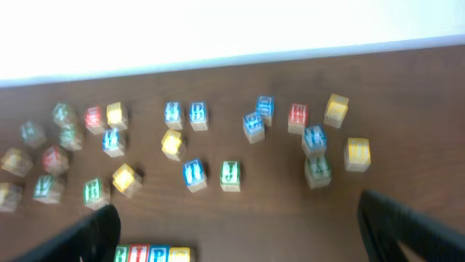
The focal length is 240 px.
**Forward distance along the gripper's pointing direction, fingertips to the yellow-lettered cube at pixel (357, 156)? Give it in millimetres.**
243

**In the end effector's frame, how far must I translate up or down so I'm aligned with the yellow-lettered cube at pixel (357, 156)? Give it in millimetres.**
down 116

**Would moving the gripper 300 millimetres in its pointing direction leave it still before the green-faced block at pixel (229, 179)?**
No

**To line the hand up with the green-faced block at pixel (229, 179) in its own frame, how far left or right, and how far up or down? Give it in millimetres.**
left 2, down 154

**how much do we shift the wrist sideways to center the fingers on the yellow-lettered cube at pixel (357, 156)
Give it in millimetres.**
right 196

